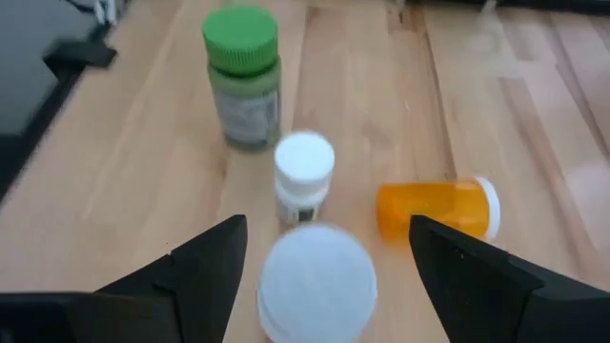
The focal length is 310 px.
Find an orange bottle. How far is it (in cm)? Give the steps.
Location: (434, 207)
Edge pixels: (376, 215), (499, 208)
Apparent span = √((499 − 376)² + (215 − 208)²) = 123 px
Physical span ≈ 7.5 cm
Depth = focal length × physical span / apparent span = 310 × 7.5 / 123 = 18.9 cm
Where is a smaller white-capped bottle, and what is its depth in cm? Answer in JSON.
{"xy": [304, 176], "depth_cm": 16.6}
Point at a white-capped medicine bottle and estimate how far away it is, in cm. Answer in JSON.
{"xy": [315, 280], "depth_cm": 11.1}
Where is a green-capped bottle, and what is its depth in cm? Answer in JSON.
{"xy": [242, 77], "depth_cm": 18.8}
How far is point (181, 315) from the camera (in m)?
0.06
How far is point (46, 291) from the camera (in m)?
0.20
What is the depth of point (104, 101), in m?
0.27
